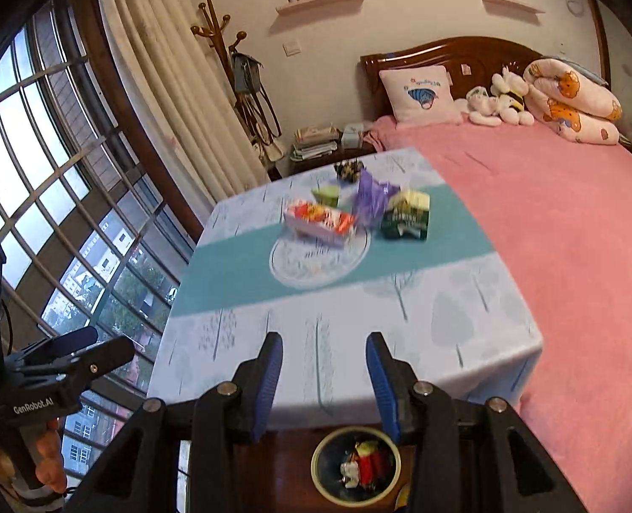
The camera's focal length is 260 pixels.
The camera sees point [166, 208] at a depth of 93.6cm.
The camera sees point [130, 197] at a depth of 75.7cm.
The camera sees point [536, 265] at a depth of 44.3cm.
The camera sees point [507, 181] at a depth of 66.6cm.
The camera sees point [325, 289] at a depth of 41.6cm.
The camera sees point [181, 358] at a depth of 40.6cm.
